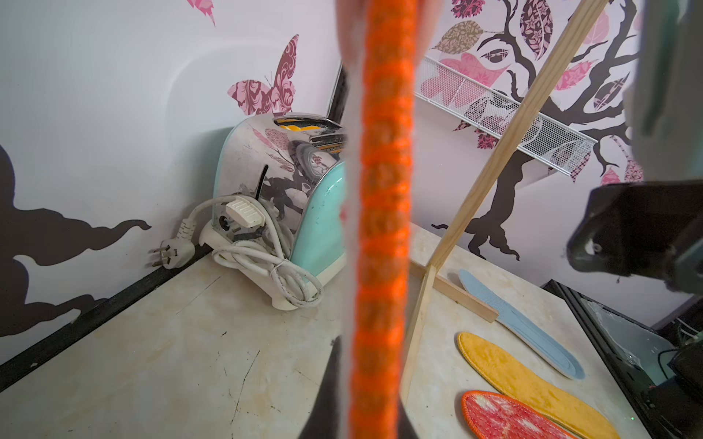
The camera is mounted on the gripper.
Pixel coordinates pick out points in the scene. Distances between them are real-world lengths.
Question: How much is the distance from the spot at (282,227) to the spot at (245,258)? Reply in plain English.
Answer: Just about 2.0 in.

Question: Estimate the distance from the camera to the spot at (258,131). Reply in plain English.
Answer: I'd say 12.0 in.

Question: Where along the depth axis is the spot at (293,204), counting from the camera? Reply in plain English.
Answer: Maybe 11.3 in.

